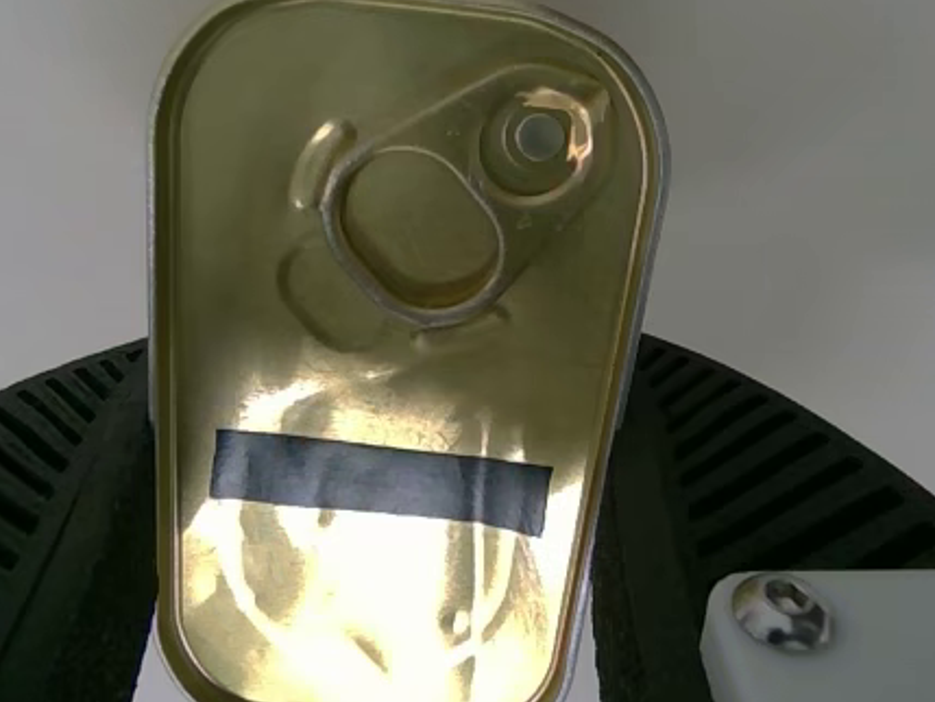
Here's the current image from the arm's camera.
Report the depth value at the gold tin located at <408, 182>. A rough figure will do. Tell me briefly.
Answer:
9 cm, roughly.
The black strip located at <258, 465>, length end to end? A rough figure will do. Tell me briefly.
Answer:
close to 4 cm
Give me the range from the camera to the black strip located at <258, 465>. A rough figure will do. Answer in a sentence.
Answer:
I'd say 10 cm.
